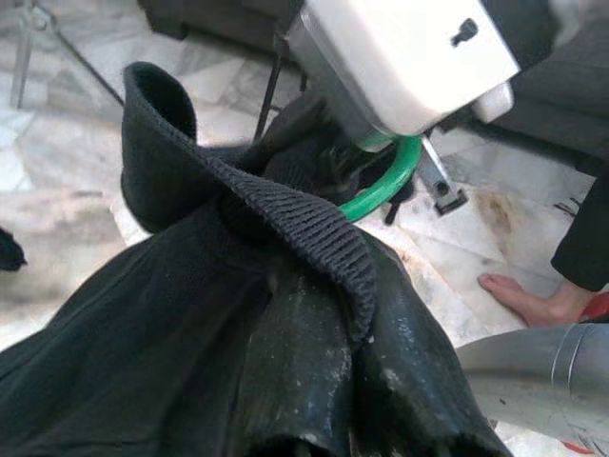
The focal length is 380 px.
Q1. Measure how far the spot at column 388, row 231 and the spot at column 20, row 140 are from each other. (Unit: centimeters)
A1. Just about 94.3 centimeters.

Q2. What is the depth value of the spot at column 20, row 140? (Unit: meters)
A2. Somewhere near 0.940 meters.

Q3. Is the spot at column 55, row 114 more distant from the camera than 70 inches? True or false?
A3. False.

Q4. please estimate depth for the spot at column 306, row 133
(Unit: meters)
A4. I'd say 0.107 meters.

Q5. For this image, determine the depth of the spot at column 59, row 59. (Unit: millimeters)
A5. About 1111 millimeters from the camera.

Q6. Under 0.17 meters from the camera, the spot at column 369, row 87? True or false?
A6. True.

